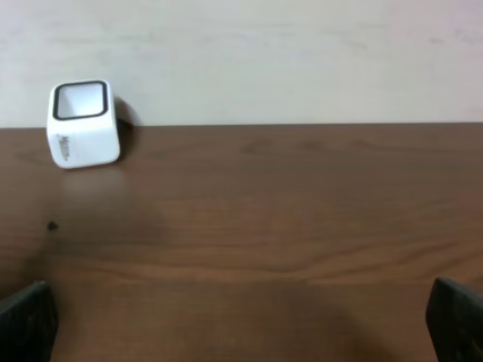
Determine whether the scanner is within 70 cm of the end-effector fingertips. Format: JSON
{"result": true}

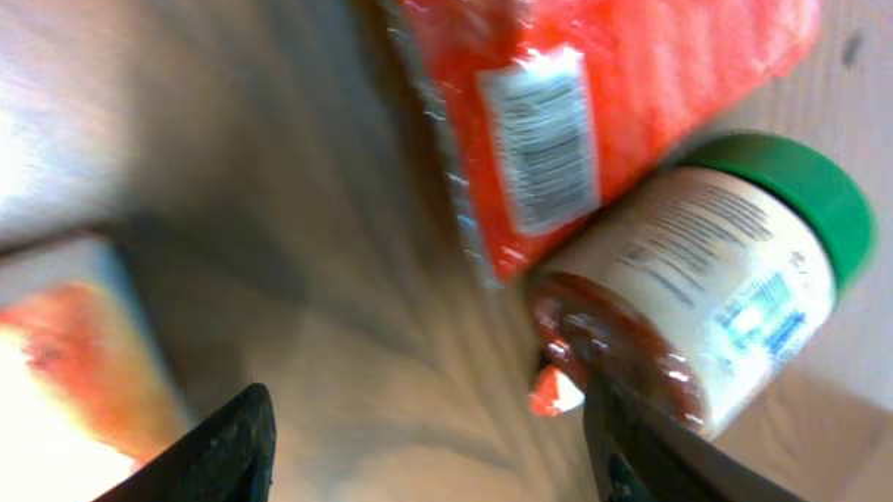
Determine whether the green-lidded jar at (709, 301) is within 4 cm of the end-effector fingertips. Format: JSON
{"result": false}

